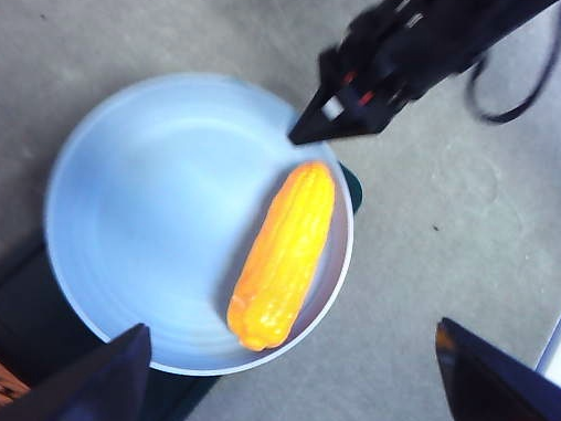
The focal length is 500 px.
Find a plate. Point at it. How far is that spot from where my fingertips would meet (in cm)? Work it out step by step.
Where the fingertips would meet: at (299, 334), depth ≈ 12.3 cm
Plate: at (168, 177), depth ≈ 38.8 cm
Ahead = object depth − fingertip depth = 38.8 − 12.3 = 26.5 cm
Right of the fingertips ≈ -9.9 cm
Down from the fingertips ≈ -5.8 cm
Straight-line distance = √(ahead² + right² + down²) = √(26.5² + (-9.9)² + (-5.8)²) = 28.9 cm
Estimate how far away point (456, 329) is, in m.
0.113
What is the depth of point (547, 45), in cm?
54.3
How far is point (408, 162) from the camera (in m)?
0.453
